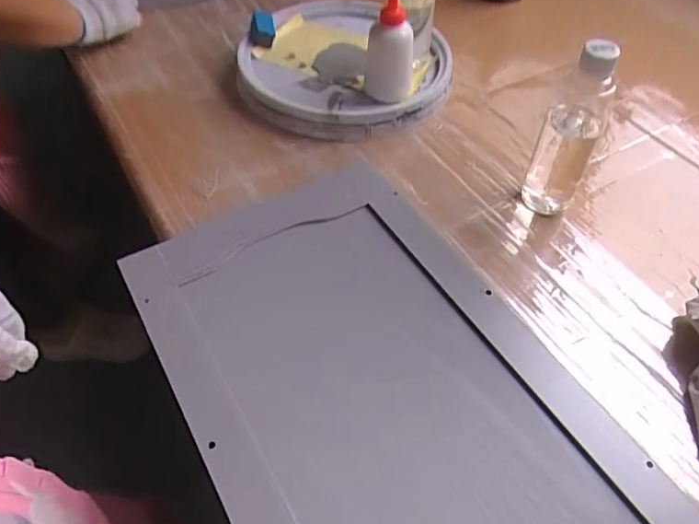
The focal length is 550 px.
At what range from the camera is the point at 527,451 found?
1.454ft

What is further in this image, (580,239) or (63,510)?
(580,239)

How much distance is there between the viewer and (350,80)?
0.721 metres

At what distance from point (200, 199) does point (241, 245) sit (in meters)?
0.098

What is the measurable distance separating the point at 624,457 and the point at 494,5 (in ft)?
2.479

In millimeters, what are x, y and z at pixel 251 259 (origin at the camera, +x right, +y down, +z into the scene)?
(-99, -3, 559)

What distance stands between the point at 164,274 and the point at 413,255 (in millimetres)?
248

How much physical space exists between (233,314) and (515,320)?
26.9 centimetres

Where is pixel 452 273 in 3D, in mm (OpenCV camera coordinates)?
(103, 12, 544)

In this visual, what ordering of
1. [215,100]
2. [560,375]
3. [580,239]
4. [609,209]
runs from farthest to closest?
[215,100] → [609,209] → [580,239] → [560,375]

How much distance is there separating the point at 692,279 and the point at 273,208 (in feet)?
1.461

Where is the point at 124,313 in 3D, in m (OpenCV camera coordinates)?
(-0.527, 0.120, 1.309)

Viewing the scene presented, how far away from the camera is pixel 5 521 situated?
43.1 centimetres

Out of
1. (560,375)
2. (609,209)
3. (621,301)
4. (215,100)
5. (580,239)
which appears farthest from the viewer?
(215,100)

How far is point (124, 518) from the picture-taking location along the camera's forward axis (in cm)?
65.9

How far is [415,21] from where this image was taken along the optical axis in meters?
0.684

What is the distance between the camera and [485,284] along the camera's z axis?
1.773ft

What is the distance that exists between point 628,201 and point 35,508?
27.88 inches

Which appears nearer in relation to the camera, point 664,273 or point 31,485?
point 31,485

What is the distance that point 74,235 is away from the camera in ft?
4.025

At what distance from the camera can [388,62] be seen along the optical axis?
679mm

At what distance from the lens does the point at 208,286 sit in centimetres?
54.0

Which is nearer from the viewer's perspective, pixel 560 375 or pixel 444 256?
pixel 560 375
